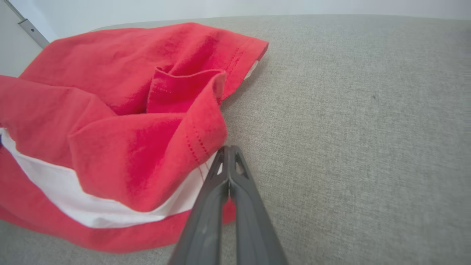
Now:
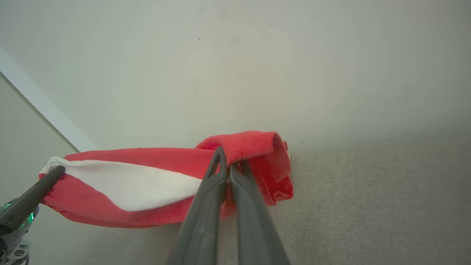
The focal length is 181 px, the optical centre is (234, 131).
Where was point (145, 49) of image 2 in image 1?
out of view
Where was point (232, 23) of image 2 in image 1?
out of view
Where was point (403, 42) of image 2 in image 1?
out of view
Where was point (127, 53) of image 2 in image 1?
out of view
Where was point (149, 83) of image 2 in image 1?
out of view
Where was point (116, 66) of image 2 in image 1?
out of view
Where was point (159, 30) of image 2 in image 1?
out of view
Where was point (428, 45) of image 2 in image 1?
out of view
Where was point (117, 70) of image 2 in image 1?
out of view
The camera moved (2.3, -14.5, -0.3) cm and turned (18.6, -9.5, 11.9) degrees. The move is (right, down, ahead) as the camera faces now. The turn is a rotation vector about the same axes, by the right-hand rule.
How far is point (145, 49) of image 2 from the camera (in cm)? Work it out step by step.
Same point in image 1: out of view, so can't triangulate
Depth: about 42.6 cm
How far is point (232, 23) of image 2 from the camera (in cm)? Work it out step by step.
Same point in image 1: out of view, so can't triangulate
Depth: about 32.3 cm
